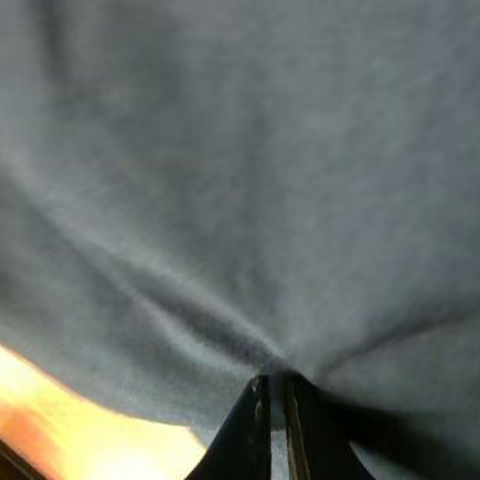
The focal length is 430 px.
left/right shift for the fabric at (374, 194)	right by 14 mm
